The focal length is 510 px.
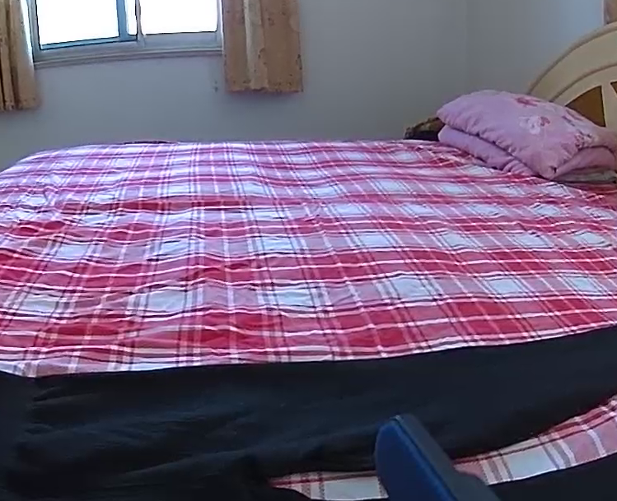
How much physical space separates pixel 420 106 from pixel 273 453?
94.32 inches

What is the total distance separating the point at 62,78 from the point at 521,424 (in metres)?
2.410

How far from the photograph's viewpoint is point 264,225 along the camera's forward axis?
871mm

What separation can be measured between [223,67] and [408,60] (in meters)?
0.940

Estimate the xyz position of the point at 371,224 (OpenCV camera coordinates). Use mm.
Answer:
(115, -47, 901)

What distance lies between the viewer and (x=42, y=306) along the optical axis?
1.842 ft

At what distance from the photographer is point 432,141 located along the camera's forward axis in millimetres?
1779

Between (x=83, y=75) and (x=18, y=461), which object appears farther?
(x=83, y=75)

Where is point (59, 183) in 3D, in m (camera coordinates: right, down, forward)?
(-0.584, -0.168, 1.091)

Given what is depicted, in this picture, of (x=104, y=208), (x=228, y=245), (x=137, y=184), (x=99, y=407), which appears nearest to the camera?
(x=99, y=407)

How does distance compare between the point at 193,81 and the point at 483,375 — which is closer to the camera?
the point at 483,375

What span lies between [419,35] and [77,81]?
1.726 metres

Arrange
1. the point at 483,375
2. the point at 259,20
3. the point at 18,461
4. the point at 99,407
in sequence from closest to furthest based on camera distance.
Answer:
1. the point at 18,461
2. the point at 99,407
3. the point at 483,375
4. the point at 259,20

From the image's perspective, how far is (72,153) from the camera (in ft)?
4.588

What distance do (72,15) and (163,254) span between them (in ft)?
6.669

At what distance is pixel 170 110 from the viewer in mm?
2305

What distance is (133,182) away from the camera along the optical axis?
1.101 metres

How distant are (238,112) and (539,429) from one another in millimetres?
2175

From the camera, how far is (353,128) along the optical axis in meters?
2.480

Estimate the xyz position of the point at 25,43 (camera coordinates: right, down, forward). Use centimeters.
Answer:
(-126.6, -101.9, 197.1)

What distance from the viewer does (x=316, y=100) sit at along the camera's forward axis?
2.402 metres

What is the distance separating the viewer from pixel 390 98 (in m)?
2.463

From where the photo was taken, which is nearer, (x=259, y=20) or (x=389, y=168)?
(x=389, y=168)
